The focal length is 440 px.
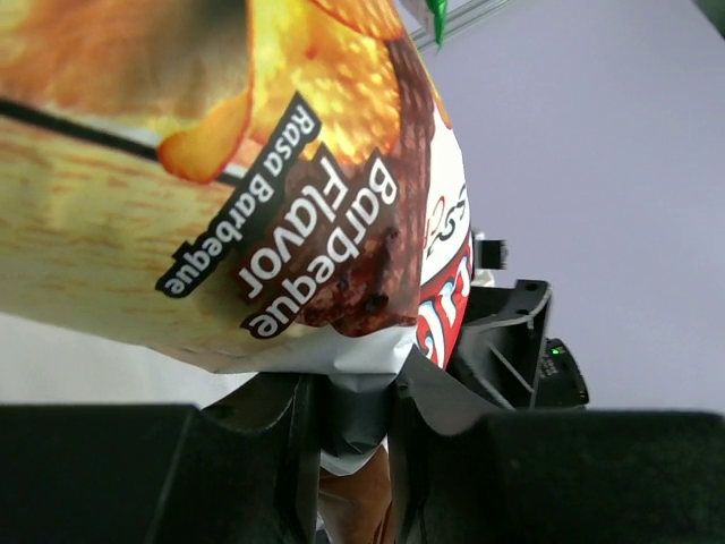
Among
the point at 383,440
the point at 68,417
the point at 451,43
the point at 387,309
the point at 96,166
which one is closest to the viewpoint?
the point at 68,417

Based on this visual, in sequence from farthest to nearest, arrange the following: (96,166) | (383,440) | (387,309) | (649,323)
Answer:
(649,323) > (383,440) > (387,309) > (96,166)

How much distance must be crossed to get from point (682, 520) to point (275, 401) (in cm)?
6.4

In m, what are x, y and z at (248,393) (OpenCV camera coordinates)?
(-0.022, 0.023, 0.086)

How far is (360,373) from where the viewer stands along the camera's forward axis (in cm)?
9.5

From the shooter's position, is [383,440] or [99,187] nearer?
[99,187]

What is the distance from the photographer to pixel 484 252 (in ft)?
1.13

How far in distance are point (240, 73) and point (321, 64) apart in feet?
0.04

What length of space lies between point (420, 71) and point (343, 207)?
0.120 feet

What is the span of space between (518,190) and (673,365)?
15.08 inches

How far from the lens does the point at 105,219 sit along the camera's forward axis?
0.06 meters

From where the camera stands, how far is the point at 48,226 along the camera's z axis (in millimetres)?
61

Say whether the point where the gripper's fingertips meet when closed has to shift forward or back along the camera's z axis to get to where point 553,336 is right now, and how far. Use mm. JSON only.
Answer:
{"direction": "forward", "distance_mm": 595}

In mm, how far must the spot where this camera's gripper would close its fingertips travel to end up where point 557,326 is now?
685

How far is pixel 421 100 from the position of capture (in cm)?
9.0

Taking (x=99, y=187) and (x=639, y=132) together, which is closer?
(x=99, y=187)

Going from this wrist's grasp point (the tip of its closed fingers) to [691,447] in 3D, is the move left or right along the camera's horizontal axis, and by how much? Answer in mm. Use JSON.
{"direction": "right", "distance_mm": 26}

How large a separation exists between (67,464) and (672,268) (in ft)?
2.88

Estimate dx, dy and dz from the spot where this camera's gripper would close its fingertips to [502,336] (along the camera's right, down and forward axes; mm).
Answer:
(77, 13, 91)

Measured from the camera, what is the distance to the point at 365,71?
7.6 cm

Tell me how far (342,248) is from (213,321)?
2.7 cm

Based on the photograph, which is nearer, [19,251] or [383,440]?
[19,251]

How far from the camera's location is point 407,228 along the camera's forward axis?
87 millimetres

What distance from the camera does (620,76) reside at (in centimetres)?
79.6

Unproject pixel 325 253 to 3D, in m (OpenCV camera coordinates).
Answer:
(-0.007, -0.004, 0.078)

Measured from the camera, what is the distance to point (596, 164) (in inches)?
30.64

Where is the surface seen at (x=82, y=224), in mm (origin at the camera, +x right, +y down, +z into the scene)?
(-40, -7, 62)
